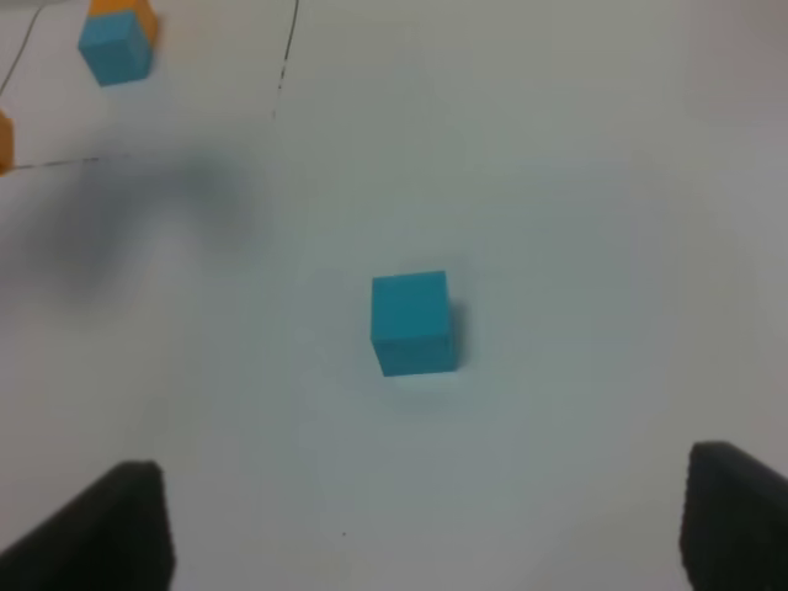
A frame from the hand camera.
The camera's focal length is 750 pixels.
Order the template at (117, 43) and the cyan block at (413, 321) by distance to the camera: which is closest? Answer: The cyan block.
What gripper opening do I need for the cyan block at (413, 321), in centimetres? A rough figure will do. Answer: 4 centimetres.
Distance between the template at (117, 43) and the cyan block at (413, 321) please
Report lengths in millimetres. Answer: 368 millimetres.
